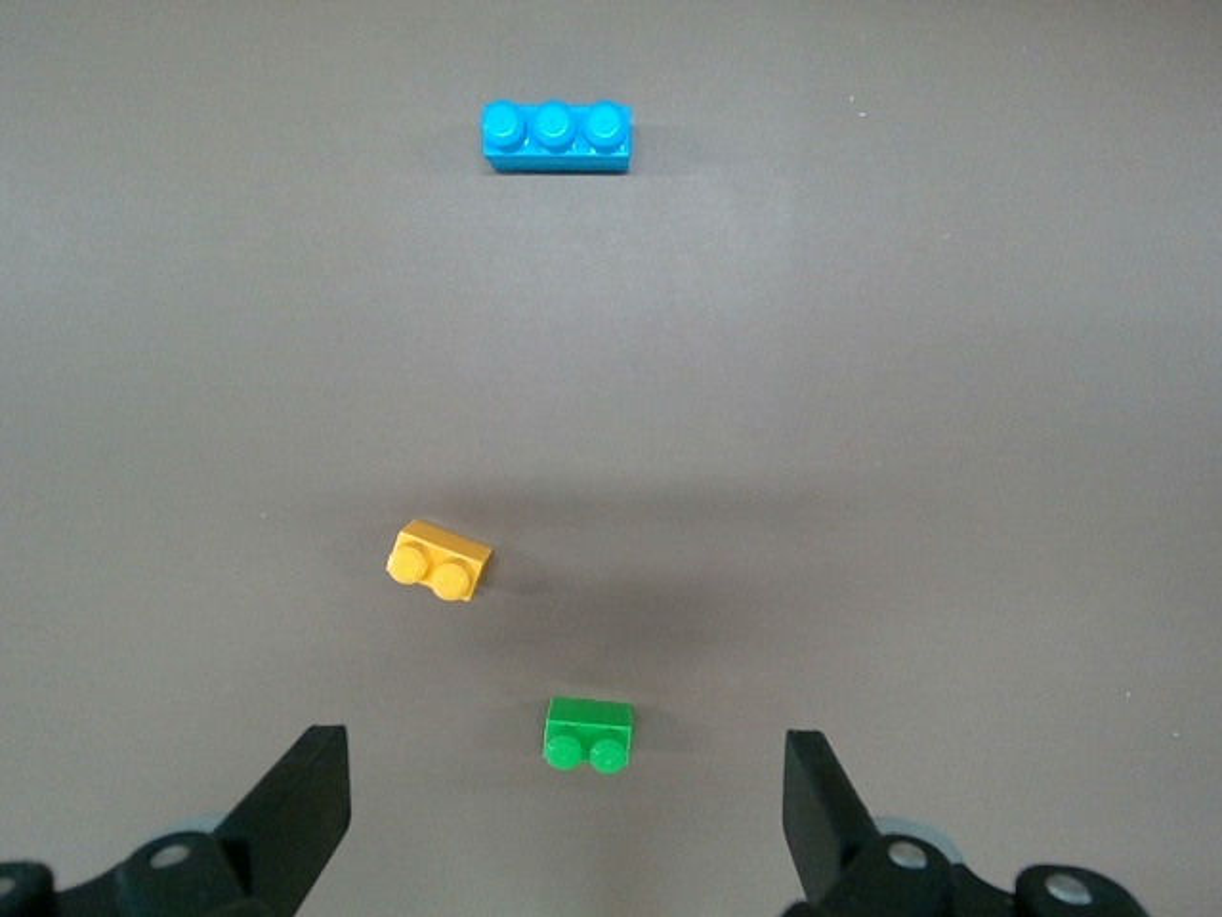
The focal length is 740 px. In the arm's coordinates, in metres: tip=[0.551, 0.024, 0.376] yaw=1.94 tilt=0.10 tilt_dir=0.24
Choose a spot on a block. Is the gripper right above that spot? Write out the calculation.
Block: pixel (548, 134)
Spot straight below the gripper: (609, 453)
Error right in the image ≈ -0.033 m
Error up in the image ≈ 0.209 m
Image right, in the arm's axes = (cos(yaw), sin(yaw)) = (cos(1.94), sin(1.94)) = (-0.361, 0.933)
Image up, in the arm's axes = (-sin(yaw), cos(yaw)) = (-0.933, -0.361)
Move = error right · image right + error up · image up = -0.033 · (-0.361, 0.933) + 0.209 · (-0.933, -0.361) = (-0.183, -0.106) m
New position = tip + move = (0.551, 0.024) + (-0.183, -0.106) = (0.368, -0.082) m
Distance to move = √((-0.183)² + (-0.106)²) = 0.211 m
Lined up (within 0.02 m)? 0.211 ≥ 0.02, so no
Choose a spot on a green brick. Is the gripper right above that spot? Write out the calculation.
Green brick: pixel (587, 730)
Spot straight below the gripper: (609, 453)
Error right in the image ≈ -0.020 m
Error up in the image ≈ -0.195 m
Image right, in the arm's axes = (cos(yaw), sin(yaw)) = (cos(1.94), sin(1.94)) = (-0.361, 0.933)
Image up, in the arm's axes = (-sin(yaw), cos(yaw)) = (-0.933, -0.361)
Move = error right · image right + error up · image up = -0.020 · (-0.361, 0.933) + (-0.195) · (-0.933, -0.361) = (0.189, 0.052) m
New position = tip + move = (0.551, 0.024) + (0.189, 0.052) = (0.740, 0.076) m
Distance to move = √(0.189² + 0.052²) = 0.196 m
Lined up (within 0.02 m)? 0.196 ≥ 0.02, so no
